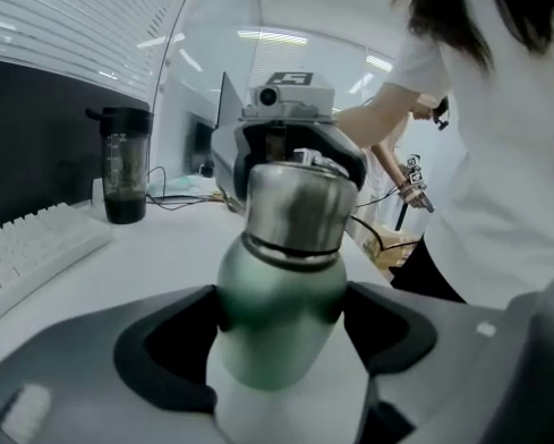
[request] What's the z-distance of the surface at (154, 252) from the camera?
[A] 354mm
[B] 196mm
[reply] B
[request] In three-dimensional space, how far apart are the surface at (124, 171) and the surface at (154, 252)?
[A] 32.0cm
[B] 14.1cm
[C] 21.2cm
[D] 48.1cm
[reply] B
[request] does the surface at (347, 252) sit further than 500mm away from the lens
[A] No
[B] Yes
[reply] A
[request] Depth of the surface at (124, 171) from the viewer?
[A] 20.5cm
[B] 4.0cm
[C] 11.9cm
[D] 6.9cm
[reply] A
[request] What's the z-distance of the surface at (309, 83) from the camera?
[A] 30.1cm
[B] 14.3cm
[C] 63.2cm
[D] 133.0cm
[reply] B
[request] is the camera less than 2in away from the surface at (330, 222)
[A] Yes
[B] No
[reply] B
